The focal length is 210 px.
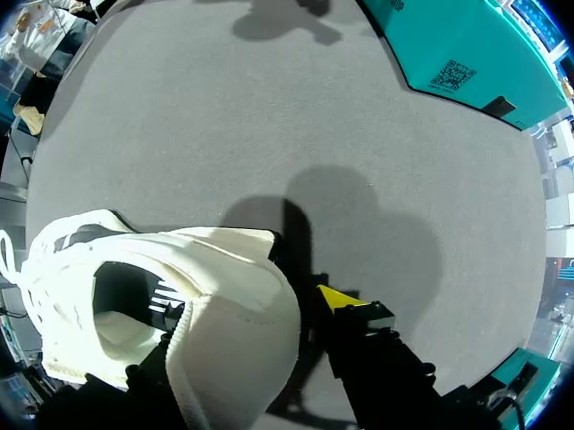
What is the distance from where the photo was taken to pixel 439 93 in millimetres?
157

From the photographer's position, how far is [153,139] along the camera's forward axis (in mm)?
160

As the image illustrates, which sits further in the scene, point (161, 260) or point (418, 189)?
point (418, 189)

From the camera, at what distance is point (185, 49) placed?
170mm

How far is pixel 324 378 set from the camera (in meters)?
0.142

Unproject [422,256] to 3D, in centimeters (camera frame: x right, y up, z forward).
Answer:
(11.6, -3.6, 15.1)

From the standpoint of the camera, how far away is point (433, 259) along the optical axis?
0.495 feet

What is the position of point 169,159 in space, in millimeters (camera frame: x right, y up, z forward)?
(-101, 48, 158)

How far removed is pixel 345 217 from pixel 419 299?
0.336 ft

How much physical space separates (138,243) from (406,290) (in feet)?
0.616

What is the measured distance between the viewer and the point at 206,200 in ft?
0.509

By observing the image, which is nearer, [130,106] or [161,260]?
[161,260]

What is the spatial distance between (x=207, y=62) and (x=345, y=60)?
143 mm

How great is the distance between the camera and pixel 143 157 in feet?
0.519

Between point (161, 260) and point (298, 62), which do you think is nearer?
point (161, 260)

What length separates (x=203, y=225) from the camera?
15.3 centimetres

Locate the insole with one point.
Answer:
[117,333]

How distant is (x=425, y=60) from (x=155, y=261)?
251 mm
